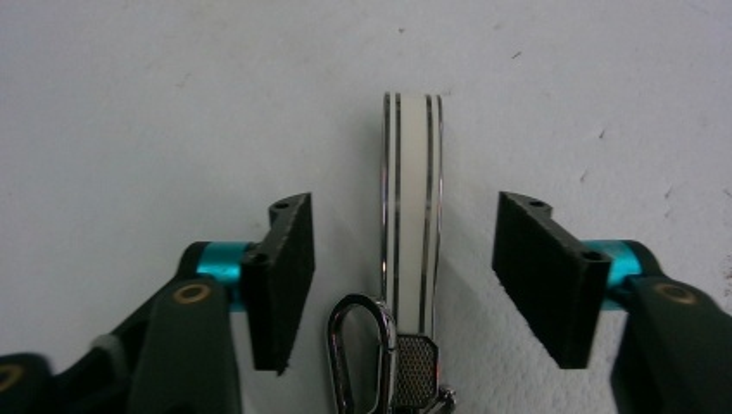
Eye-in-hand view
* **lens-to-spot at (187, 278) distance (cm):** 7.0
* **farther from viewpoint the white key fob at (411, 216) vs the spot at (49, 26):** spot at (49, 26)
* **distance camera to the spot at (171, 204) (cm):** 11.8
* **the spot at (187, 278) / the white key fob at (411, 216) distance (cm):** 5.9
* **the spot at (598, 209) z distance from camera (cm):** 12.1
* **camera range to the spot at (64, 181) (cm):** 11.9
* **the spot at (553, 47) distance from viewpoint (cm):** 14.2
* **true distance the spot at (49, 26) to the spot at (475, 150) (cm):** 16.2
